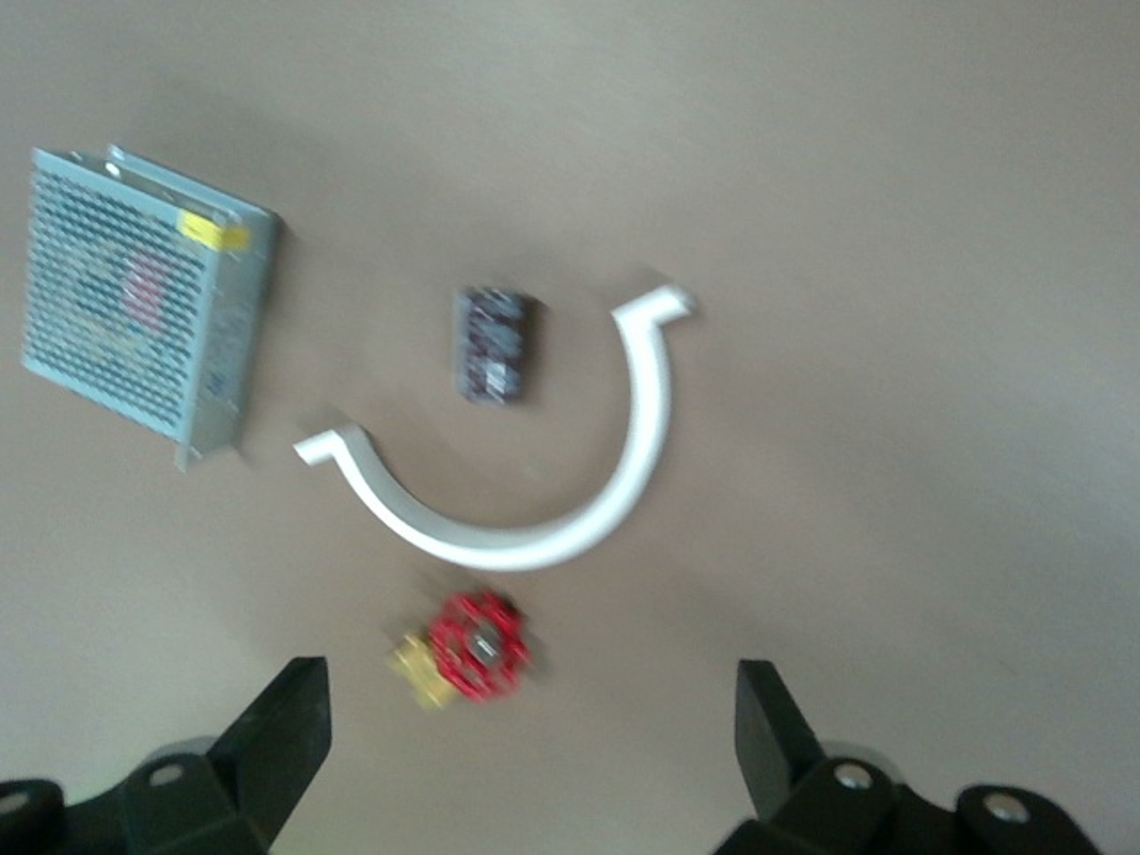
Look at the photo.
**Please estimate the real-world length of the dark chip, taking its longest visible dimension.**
Estimated 4.9 cm.

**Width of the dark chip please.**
Maybe 3.1 cm.

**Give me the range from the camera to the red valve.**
33.0 cm from the camera.

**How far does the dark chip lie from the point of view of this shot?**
Close to 29.4 cm.

